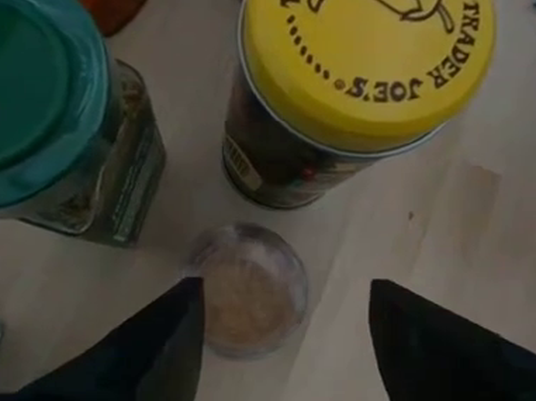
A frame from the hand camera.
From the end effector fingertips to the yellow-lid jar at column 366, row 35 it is 2.4 inches.
